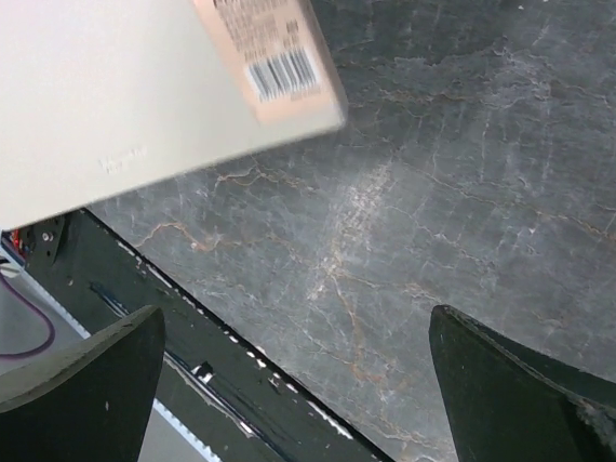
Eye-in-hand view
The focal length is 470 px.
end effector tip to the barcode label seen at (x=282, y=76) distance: 11.3 centimetres
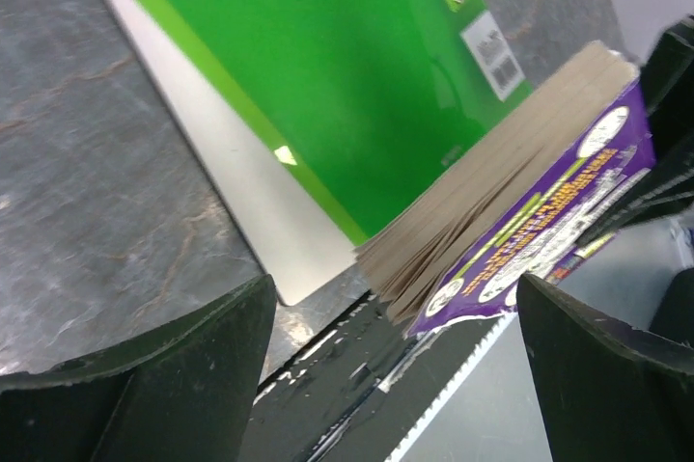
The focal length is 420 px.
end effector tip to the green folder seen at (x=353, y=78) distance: 20.6 centimetres
